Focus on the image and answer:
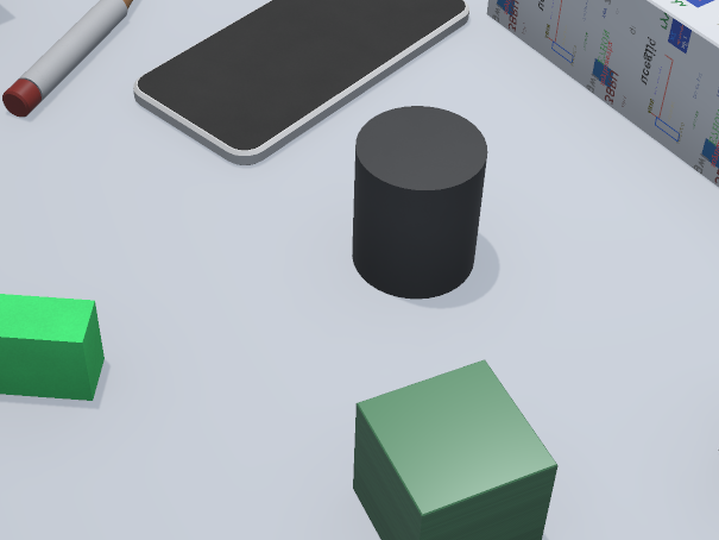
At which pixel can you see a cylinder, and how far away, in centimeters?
(417, 200), 46.7 centimeters

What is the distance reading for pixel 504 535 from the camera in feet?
1.34

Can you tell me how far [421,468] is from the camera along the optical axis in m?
0.39

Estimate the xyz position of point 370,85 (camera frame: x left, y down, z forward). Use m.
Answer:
(-0.005, -0.084, 0.592)

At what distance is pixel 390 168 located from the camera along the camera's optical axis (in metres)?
0.47

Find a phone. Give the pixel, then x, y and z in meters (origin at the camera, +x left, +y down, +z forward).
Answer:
(300, 57), at (0.027, -0.097, 0.597)

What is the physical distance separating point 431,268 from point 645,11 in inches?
5.96

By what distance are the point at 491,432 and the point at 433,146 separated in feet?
0.41

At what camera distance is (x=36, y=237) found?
521 mm

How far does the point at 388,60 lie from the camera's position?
59.8 centimetres

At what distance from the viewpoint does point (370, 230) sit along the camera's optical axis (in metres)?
0.49

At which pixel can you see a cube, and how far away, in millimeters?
(451, 477), 388 millimeters

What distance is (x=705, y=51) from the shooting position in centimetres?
52.6

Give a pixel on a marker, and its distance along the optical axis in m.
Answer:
(69, 51), 0.590 m

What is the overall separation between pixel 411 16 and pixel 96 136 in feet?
0.54

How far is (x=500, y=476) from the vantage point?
38.9cm

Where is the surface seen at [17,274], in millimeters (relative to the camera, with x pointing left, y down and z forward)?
(133, 2, 506)
